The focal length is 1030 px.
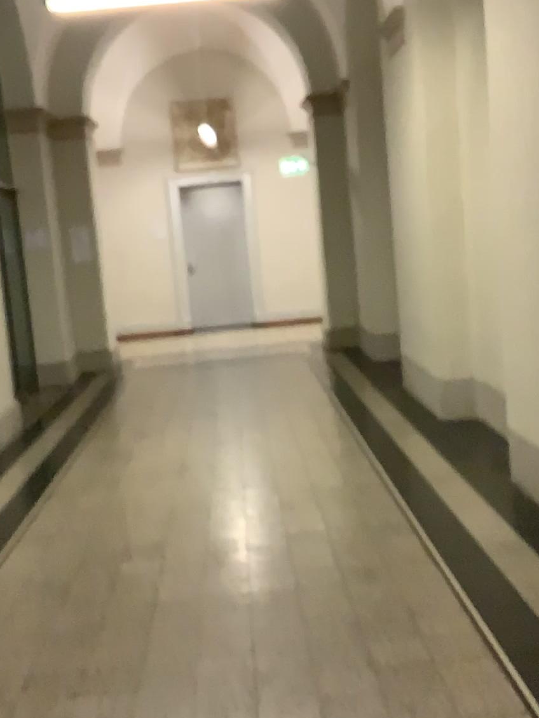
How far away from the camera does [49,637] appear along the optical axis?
13.0 ft

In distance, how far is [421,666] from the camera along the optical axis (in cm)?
344

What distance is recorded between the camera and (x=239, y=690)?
3.36 metres

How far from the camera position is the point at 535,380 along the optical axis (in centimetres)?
497

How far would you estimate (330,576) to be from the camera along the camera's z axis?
4396mm

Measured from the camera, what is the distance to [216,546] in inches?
193

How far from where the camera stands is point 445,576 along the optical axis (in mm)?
4284

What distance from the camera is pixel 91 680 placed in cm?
354

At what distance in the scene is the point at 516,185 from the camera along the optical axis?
4995 millimetres
